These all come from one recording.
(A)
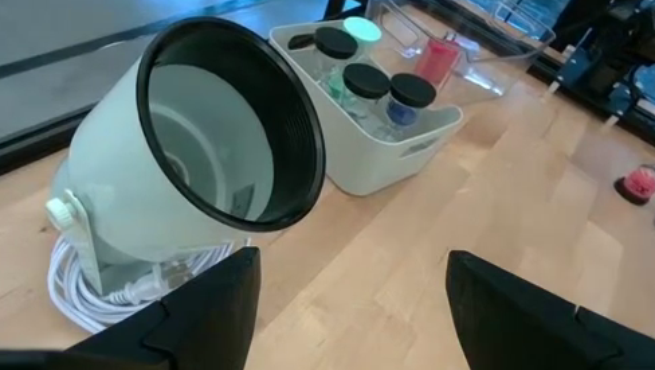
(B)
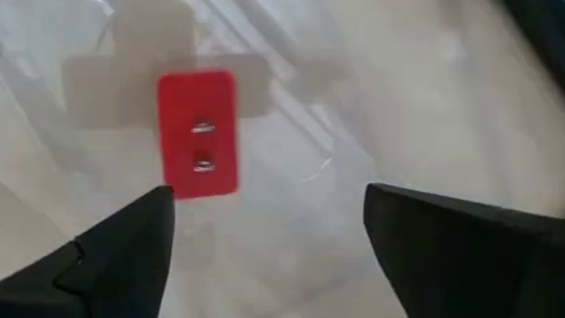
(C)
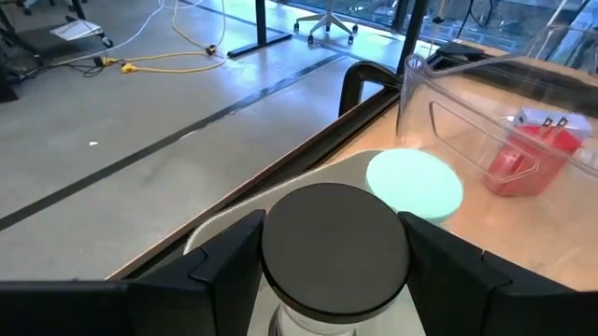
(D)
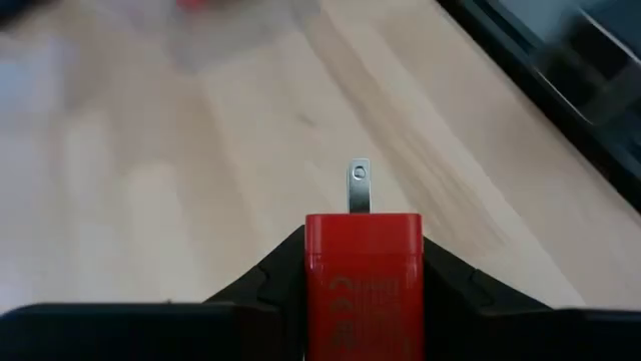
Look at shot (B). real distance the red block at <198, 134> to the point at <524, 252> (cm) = 10.8
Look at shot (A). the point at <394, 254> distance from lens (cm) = 40.7
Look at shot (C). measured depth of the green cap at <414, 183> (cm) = 13.7
